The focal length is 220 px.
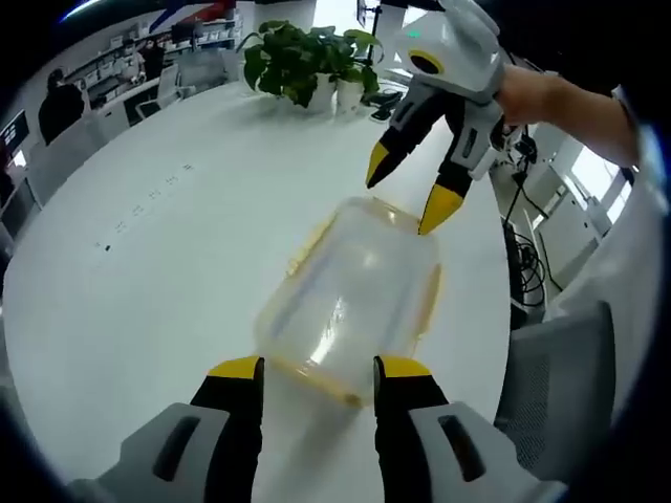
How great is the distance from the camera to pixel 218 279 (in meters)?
0.226

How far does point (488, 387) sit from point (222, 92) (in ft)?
3.810

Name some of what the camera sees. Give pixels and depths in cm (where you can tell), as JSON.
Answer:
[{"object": "clear plastic food container", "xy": [351, 299]}, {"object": "white table", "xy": [157, 262], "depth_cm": 22.3}, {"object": "potted green plant", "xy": [303, 58]}]

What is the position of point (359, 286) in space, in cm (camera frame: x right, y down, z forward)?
(3.3, 3.6, 24.5)

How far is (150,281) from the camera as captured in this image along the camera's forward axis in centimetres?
20.7

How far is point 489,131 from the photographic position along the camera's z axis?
11.6 centimetres

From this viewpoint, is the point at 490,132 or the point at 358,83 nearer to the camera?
the point at 490,132

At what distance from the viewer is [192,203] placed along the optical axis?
0.286m

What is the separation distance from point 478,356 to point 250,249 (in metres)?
0.311

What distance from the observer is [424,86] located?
15.0 cm

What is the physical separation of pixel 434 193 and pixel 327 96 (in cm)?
51.3

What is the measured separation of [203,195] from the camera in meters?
0.298

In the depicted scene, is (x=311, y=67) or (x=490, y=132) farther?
(x=311, y=67)

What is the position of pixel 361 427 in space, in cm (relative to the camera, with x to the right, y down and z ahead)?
(2.9, 16.1, 15.9)

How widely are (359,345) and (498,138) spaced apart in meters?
0.229

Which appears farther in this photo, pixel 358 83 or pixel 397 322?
pixel 358 83

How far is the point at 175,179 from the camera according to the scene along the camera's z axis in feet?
1.034

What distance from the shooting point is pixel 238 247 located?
9.97 inches
